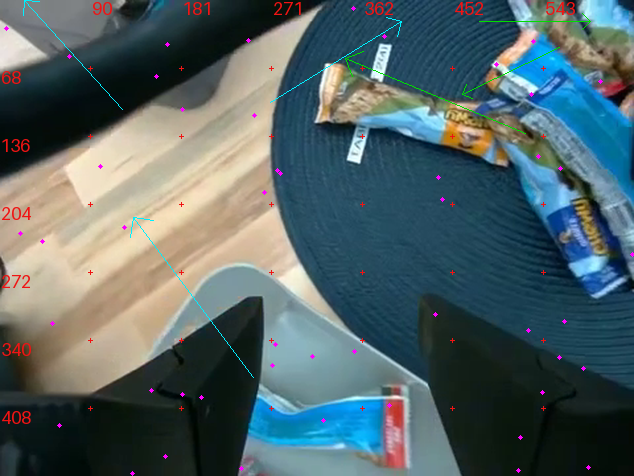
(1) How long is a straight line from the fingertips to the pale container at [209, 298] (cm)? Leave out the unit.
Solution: 11.6
